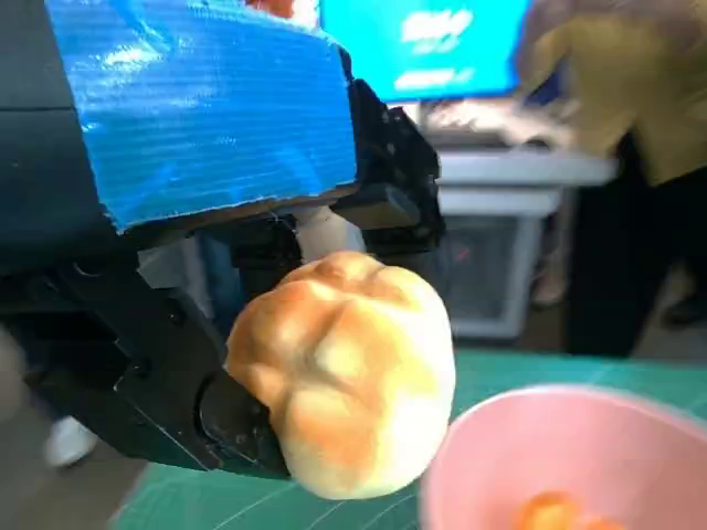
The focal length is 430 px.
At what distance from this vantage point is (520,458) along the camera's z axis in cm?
28.9

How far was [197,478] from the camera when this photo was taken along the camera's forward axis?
13.61 inches

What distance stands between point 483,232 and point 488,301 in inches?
10.56

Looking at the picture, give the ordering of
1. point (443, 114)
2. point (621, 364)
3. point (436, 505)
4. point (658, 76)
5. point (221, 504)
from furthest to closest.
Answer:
1. point (443, 114)
2. point (658, 76)
3. point (621, 364)
4. point (221, 504)
5. point (436, 505)

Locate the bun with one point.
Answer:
[348, 369]

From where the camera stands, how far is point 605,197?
1.090 metres

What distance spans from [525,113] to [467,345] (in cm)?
83.0

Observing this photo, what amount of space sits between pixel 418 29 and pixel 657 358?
134.9 cm

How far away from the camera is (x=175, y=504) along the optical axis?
1.072ft

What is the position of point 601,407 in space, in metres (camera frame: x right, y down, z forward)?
(0.166, 0.093, 0.285)

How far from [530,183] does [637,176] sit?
261 mm

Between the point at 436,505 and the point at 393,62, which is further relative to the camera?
the point at 393,62

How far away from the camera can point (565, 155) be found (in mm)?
1038

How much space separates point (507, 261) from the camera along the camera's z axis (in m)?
1.442

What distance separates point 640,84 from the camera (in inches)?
35.36

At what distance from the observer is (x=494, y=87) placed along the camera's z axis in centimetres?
111.0

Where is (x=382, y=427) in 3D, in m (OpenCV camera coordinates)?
(0.007, 0.036, 0.097)

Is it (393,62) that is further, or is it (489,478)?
(393,62)
